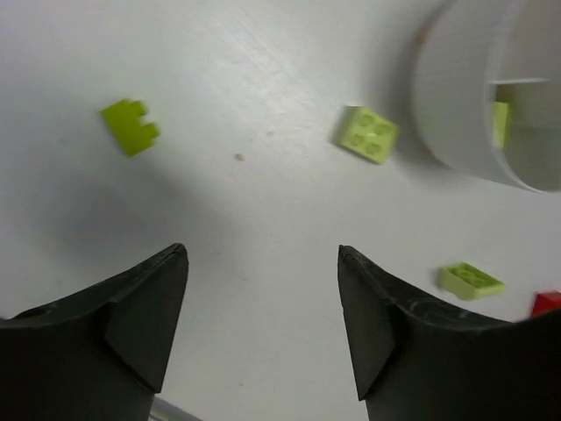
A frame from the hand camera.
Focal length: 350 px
Taking x as the pixel column, increasing rightward, which object would argmin over x return: the lime-green brick @ (369,135) or the lime-green lego @ (135,136)?
Answer: the lime-green lego
If you cropped inward from the right edge of this photo, which would be cut off first, the lime-green lego @ (135,136) or the lime-green brick @ (369,135)?
Answer: the lime-green brick
